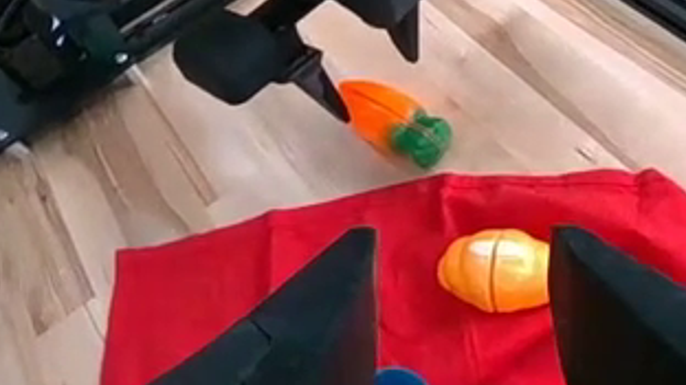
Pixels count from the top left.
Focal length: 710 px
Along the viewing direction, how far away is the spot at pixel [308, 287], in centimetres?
Around 8 cm.
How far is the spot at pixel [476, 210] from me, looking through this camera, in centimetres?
Its depth is about 42 cm.
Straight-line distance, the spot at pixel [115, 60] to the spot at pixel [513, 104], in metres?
I get 0.31 m.
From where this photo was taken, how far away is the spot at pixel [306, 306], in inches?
I'd estimate 3 in.
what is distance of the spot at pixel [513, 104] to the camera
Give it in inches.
18 in.
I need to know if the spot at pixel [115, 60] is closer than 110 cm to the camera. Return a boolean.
true
